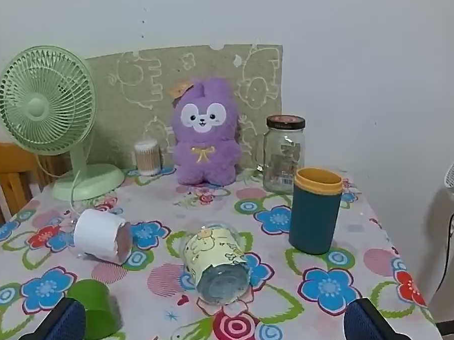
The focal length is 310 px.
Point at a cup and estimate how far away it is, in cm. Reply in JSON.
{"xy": [316, 188], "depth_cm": 37.0}
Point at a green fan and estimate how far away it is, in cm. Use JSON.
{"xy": [46, 91], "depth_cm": 45.6}
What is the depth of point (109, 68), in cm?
63.1
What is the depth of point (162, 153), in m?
0.723
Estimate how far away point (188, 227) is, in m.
0.493
